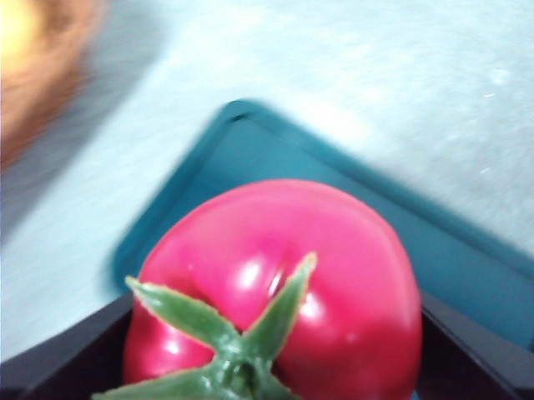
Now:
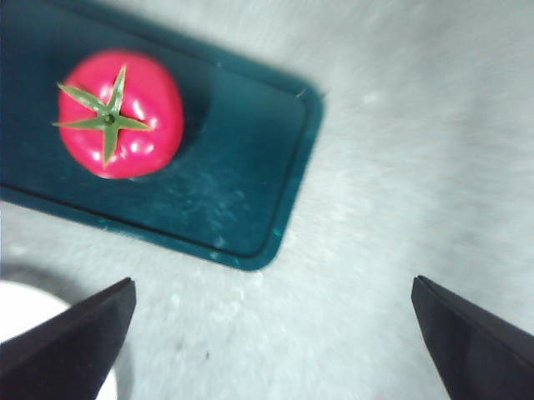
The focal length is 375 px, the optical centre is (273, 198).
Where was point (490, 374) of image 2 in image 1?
on the gripper
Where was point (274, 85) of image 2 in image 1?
[509, 258]
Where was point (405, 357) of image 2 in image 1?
out of view
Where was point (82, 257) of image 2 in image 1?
out of view
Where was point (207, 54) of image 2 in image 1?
[431, 208]
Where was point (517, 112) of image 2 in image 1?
out of view
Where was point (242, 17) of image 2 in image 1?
[476, 175]
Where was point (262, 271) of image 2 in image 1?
out of view
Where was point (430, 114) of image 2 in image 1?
out of view
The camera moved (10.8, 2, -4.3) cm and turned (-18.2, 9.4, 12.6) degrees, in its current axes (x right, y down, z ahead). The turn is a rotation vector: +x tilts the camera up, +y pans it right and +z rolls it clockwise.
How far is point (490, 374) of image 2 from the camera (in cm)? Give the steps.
Same point in image 1: it moves with the camera, so can't triangulate
Depth by eye ≈ 8.5 cm
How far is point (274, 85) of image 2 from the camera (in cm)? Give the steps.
Same point in image 1: (509, 258)
Lens distortion: small
Without the rotation = (509, 258) rotated by (18.2, -9.4, -12.6) degrees = (428, 95)
Parallax in x = 428 - 274 = 154 px
Pixels from centre = 428 - 273 = 155 px
Depth = (focal length · move right - pixels from centre · move ahead) / parallax = (375 · 10.8 - 155 · (-4.3)) / 154 = (4050 - (-666.5)) / 154 = 4716.5 / 154 = 30.6 cm
